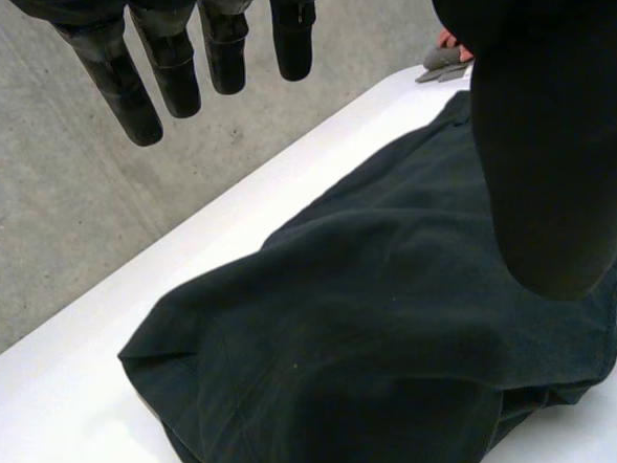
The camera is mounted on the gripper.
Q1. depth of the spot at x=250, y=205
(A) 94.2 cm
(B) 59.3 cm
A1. B

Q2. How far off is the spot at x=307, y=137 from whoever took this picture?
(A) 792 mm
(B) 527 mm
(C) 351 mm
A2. A

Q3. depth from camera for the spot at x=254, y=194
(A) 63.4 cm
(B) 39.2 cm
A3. A

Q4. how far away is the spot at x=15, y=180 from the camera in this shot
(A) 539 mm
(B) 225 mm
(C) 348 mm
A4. A

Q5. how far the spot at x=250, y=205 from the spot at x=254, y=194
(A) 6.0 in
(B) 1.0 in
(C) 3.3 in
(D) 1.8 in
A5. D

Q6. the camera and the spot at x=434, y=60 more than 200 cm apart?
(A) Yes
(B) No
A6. B

